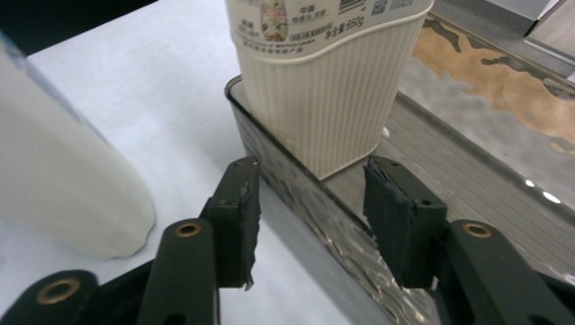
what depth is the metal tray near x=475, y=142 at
around 23 centimeters
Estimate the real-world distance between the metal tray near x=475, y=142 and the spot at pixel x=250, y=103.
around 19 centimeters
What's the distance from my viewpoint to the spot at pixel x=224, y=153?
around 24 centimeters
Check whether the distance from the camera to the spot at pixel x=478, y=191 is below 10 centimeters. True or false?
false
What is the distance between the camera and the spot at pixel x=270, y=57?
around 12 centimeters
